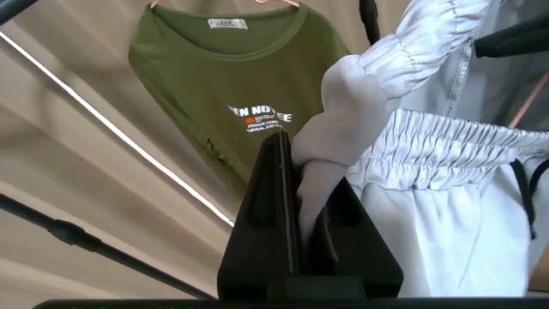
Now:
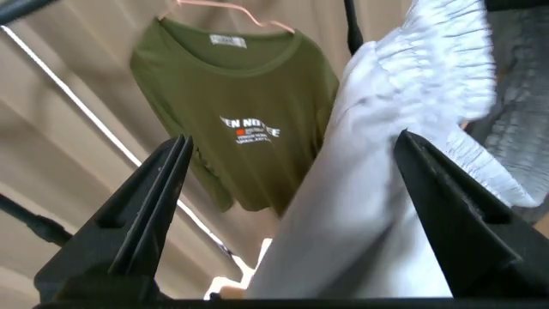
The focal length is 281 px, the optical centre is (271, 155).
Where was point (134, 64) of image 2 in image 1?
[132, 59]
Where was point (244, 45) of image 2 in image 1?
[244, 27]
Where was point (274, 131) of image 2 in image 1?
[285, 116]
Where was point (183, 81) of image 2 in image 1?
[185, 71]
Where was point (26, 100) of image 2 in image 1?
[30, 105]
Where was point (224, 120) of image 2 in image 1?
[232, 109]
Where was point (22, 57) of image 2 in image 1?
[19, 61]
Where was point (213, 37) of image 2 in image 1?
[210, 21]
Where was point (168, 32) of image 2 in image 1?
[163, 20]
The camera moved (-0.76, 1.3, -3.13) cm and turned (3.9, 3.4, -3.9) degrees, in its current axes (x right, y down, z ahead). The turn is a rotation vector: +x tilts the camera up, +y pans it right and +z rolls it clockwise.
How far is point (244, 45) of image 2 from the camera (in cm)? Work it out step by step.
In image 1: (244, 27)
Lens distortion: small
Corrected for the turn = (244, 27) rotated by (-3.9, -3.4, 3.9) degrees = (236, 47)
Disparity in x = 236 - 244 = -8 px, too small to triangulate
Depth ≈ 45.0 cm
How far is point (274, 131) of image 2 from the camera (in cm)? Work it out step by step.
In image 1: (285, 116)
Lens distortion: small
Corrected for the turn = (285, 116) rotated by (-3.9, -3.4, 3.9) degrees = (270, 136)
Disparity in y = 136 - 131 = 5 px, too small to triangulate
Depth ≈ 57.0 cm
